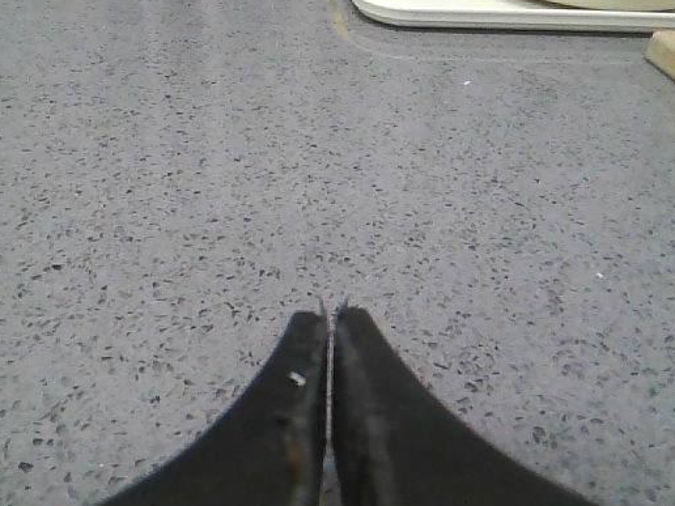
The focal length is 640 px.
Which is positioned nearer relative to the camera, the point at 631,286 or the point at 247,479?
the point at 247,479

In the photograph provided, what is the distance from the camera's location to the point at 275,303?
19.0 cm

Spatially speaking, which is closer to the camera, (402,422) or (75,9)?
(402,422)

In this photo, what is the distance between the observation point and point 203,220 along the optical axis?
21.8cm

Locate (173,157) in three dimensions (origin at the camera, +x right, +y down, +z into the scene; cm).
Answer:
(-6.4, -3.7, 24.9)

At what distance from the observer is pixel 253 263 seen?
0.203 meters

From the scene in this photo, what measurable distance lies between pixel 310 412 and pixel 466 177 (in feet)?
0.588

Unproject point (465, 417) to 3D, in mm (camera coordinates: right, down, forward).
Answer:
(32, 41, 165)

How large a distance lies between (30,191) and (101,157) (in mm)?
31

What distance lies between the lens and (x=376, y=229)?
222 mm

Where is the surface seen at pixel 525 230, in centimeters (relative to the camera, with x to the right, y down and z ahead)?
(6.6, -0.8, 22.7)

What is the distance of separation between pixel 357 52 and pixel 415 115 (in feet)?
0.251

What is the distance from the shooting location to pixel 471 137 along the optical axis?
279 mm

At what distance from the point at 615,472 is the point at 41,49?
0.313 metres

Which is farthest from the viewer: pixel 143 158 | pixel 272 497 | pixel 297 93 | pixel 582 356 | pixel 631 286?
pixel 297 93

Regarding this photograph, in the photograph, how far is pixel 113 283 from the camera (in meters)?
0.192

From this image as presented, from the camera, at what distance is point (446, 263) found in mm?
210

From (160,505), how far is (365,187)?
0.185 metres

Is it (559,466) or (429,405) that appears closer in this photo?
(429,405)

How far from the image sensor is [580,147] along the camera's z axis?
279 millimetres

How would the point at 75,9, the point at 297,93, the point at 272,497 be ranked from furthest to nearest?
the point at 75,9
the point at 297,93
the point at 272,497

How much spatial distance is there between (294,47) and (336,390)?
275 millimetres

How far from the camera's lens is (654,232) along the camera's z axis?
0.764 ft
